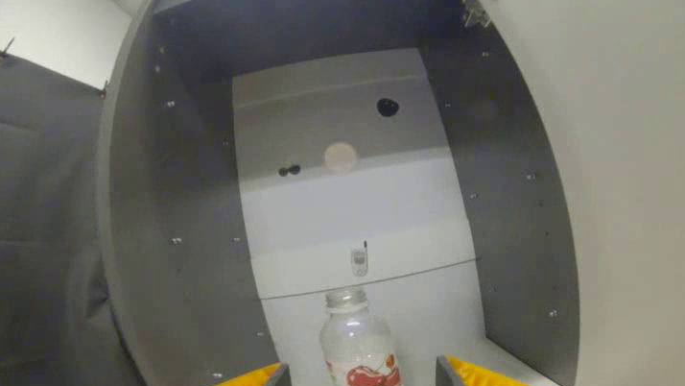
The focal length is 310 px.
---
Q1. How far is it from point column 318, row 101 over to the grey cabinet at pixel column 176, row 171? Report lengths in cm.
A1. 30.3

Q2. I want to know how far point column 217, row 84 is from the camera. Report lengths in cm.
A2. 45.4

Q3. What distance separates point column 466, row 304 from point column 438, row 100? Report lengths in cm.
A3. 39.7

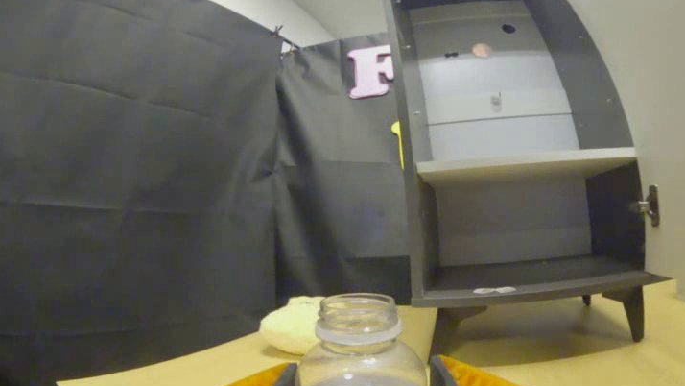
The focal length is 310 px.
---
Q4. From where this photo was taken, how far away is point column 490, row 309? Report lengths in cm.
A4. 66.0

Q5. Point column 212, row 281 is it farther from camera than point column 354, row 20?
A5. No.

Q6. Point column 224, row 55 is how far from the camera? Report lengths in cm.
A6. 113.3

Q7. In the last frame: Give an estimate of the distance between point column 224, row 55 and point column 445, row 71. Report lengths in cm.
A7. 93.6

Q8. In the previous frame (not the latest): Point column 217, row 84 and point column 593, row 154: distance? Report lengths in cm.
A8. 51.2

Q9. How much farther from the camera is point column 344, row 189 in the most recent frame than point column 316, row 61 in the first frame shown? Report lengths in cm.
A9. 58.4

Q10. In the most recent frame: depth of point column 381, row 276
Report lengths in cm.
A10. 102.2

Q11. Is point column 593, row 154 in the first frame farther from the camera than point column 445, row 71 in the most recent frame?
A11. No.

